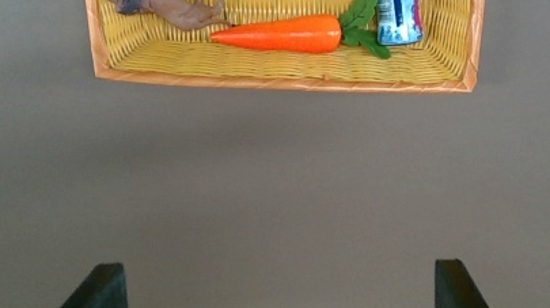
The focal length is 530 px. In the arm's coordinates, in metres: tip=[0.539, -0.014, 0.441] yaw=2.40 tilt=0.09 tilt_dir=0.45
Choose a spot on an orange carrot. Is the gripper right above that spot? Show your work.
Orange carrot: at (311, 34)
Spot straight below the gripper: (315, 56)
Gap right in the picture: about -0.004 m
Gap up in the picture: about 0.024 m
Picture right, in the arm's axes = (cos(yaw), sin(yaw)) = (cos(2.40), sin(2.40)) = (-0.737, 0.675)
Picture up, in the arm's axes = (-sin(yaw), cos(yaw)) = (-0.675, -0.737)
Move = gap right * picture right + gap up * picture up = -0.004 * (-0.737, 0.675) + 0.024 * (-0.675, -0.737) = (-0.013, -0.020) m
Goal = tip + move = (0.539, -0.014) + (-0.013, -0.020) = (0.526, -0.034) m
Length of the move = sqrt((-0.013)^2 + (-0.020)^2) = 0.024 m
Lined up (within 0.02 m)? 0.024 >= 0.02, so no
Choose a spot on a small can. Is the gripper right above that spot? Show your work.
Small can: at (399, 21)
Spot straight below the gripper: (315, 56)
Gap right in the picture: about 0.087 m
Gap up in the picture: about 0.039 m
Picture right, in the arm's axes = (cos(yaw), sin(yaw)) = (cos(2.40), sin(2.40)) = (-0.737, 0.675)
Picture up, in the arm's axes = (-sin(yaw), cos(yaw)) = (-0.675, -0.737)
Move = gap right * picture right + gap up * picture up = 0.087 * (-0.737, 0.675) + 0.039 * (-0.675, -0.737) = (-0.090, 0.030) m
Goal = tip + move = (0.539, -0.014) + (-0.090, 0.030) = (0.449, 0.016) m
Length of the move = sqrt((-0.090)^2 + 0.030^2) = 0.095 m
Lined up (within 0.02 m)? 0.095 >= 0.02, so no
